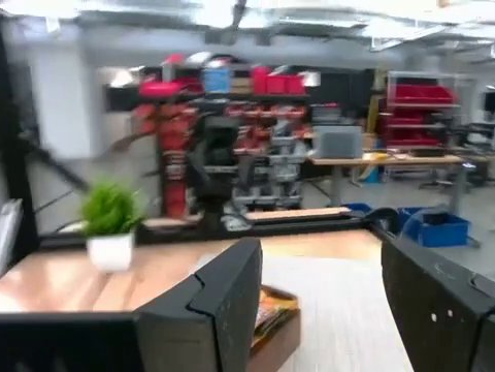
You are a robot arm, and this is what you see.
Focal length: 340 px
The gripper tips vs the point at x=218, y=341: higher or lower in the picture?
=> Higher.
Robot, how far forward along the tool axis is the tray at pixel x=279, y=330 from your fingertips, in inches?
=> Roughly 7.3 inches.
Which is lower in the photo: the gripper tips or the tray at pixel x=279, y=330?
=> The tray at pixel x=279, y=330.
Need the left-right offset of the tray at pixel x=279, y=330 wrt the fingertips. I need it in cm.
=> Left: 2.2 centimeters.
